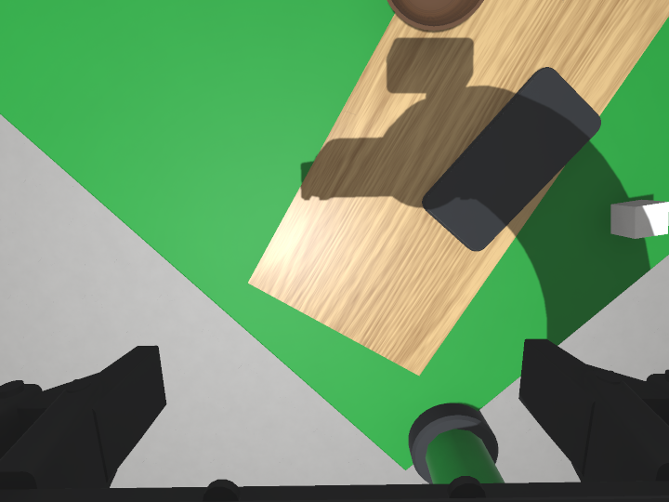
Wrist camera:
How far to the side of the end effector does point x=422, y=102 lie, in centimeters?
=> 7.5 centimeters right.
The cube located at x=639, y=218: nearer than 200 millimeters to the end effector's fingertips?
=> No.
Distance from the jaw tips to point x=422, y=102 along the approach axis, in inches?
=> About 9.6 inches.
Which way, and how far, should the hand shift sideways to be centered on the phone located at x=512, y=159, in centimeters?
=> 15.5 centimeters right.
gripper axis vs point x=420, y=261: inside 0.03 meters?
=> No.
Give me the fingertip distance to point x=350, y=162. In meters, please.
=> About 0.253 meters.
